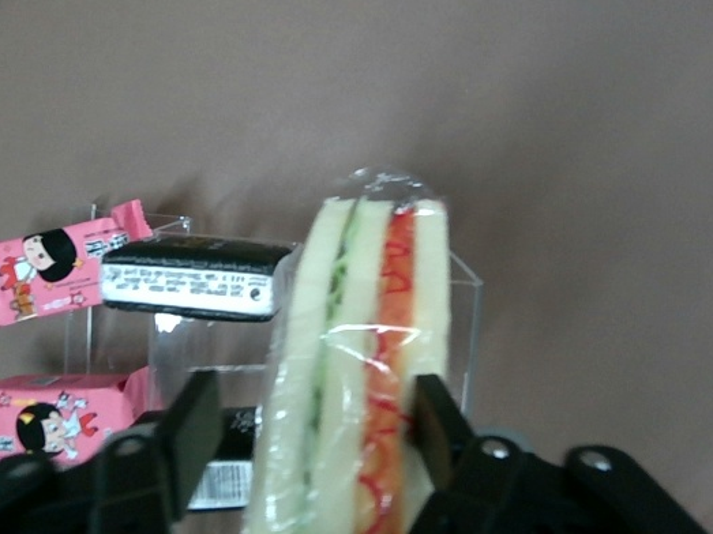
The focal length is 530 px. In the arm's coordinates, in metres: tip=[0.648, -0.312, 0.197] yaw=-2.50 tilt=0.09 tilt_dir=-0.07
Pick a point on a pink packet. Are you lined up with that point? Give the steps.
Pink packet: pixel (42, 274)
Going straight down, the gripper lands at: (320, 388)
Offset right in the image ≈ -0.182 m
Offset up in the image ≈ 0.009 m
Image right, in the arm's axes = (cos(yaw), sin(yaw)) = (cos(-2.50), sin(-2.50)) = (-0.801, -0.598)
Image up, in the arm's axes = (-sin(yaw), cos(yaw)) = (0.598, -0.801)
Move = offset right × image right + offset up × image up = -0.182 × (-0.801, -0.598) + 0.009 × (0.598, -0.801) = (0.151, 0.102) m
Goal = tip + move = (0.648, -0.312) + (0.151, 0.102) = (0.799, -0.210) m
Length of the move = √(0.151² + 0.102²) = 0.182 m
Lined up (within 0.02 m)? 0.182 ≥ 0.02, so no
